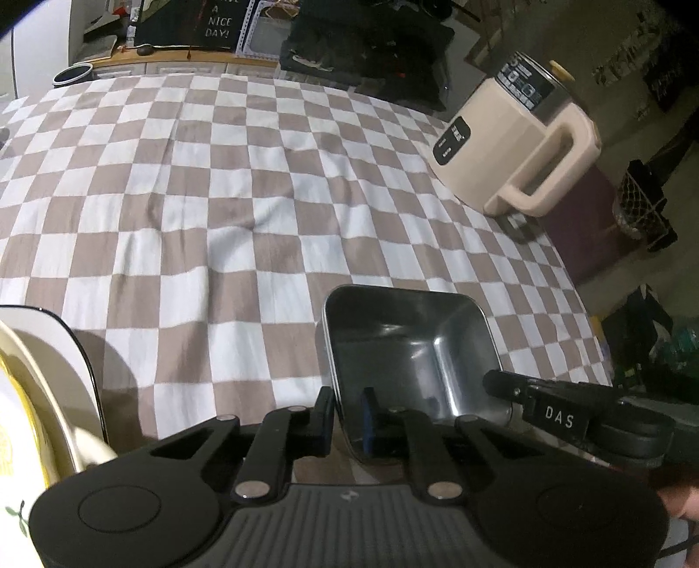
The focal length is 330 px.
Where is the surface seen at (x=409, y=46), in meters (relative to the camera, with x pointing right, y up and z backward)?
(0.320, 1.428, -1.243)

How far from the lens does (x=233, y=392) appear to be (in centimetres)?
17.9

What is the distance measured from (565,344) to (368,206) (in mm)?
282

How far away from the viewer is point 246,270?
21.6 centimetres

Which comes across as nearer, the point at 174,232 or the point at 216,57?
the point at 174,232

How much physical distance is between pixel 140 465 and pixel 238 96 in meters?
0.393

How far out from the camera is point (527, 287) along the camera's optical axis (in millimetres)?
344

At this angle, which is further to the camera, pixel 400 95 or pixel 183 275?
pixel 400 95

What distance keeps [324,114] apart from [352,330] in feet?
0.954

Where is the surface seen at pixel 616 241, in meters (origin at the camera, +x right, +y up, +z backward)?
(1.480, 0.428, -1.318)

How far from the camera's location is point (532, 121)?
260 millimetres

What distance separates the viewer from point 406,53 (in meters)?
1.257

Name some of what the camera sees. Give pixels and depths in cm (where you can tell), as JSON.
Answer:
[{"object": "beige electric kettle", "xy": [515, 143], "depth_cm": 28.9}, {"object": "square steel tray", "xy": [416, 349], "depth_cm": 23.2}, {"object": "dish", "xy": [26, 393]}]

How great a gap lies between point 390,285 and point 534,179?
23.2 centimetres

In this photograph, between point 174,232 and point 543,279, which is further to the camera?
point 543,279

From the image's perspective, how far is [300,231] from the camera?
0.249 meters

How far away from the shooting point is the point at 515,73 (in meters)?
0.245

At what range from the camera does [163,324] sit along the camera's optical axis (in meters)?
0.178
